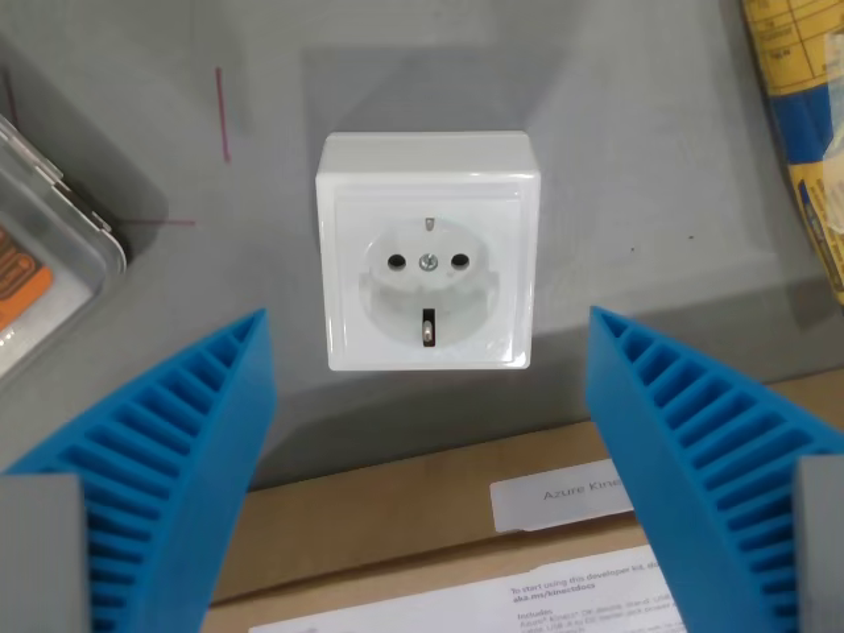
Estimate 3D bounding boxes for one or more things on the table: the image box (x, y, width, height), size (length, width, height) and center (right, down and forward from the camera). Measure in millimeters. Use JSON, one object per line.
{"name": "white power socket", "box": [316, 132, 225, 239], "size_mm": [60, 60, 51], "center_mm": [2, -23, 247]}

